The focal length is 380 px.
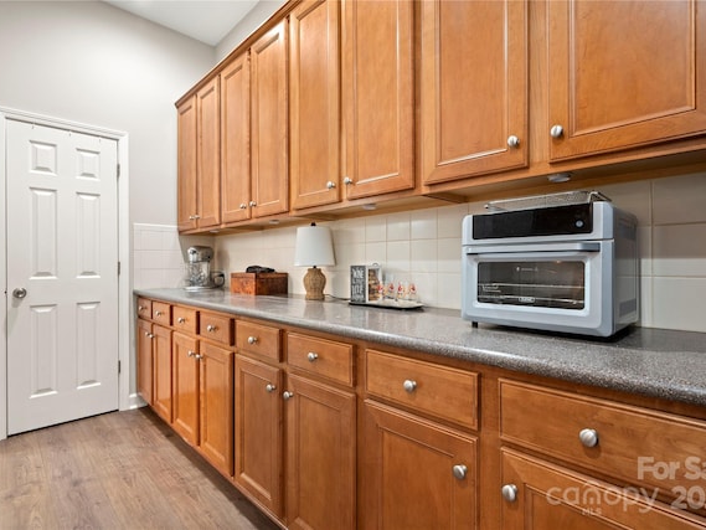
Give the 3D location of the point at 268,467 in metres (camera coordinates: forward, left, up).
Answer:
(1.54, 0.33, -0.80)

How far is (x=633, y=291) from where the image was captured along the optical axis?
1076mm

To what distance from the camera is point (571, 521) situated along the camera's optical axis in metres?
0.76

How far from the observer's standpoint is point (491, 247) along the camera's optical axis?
110cm

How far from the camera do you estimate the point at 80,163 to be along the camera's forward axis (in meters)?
2.74

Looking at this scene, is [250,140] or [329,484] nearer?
[329,484]

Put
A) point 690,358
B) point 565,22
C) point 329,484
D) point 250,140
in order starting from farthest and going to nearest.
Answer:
point 250,140
point 329,484
point 565,22
point 690,358

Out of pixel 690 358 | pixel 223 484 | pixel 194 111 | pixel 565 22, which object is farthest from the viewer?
pixel 194 111

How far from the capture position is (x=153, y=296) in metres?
2.65

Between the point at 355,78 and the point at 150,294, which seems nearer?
the point at 355,78

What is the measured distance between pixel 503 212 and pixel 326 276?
1362 mm

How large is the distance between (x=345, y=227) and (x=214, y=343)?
35.7 inches

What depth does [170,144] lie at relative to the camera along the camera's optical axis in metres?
3.19

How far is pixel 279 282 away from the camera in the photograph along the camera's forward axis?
2.49m

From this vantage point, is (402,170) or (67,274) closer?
(402,170)

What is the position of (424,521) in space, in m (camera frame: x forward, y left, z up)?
(1.02, -0.19, -0.69)

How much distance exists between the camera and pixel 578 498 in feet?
2.44

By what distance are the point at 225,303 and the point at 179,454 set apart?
1.02 metres

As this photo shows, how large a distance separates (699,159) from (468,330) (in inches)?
30.2

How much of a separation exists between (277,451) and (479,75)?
1.51 m

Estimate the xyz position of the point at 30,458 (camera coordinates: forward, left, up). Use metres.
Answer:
(2.25, 1.82, -1.09)

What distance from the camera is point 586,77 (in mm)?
989

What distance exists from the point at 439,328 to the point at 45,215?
9.03 ft
